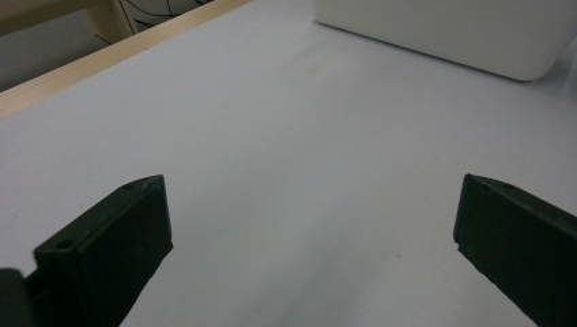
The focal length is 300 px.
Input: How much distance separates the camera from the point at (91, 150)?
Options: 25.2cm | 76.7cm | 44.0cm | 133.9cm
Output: 25.2cm
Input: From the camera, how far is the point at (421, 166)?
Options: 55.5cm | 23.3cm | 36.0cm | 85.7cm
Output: 23.3cm
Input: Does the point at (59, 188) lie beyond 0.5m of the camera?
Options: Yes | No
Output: No
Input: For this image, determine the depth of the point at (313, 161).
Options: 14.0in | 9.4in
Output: 9.4in
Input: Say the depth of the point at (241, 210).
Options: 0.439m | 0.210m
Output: 0.210m
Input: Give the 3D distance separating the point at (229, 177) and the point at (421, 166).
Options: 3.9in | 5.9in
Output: 5.9in
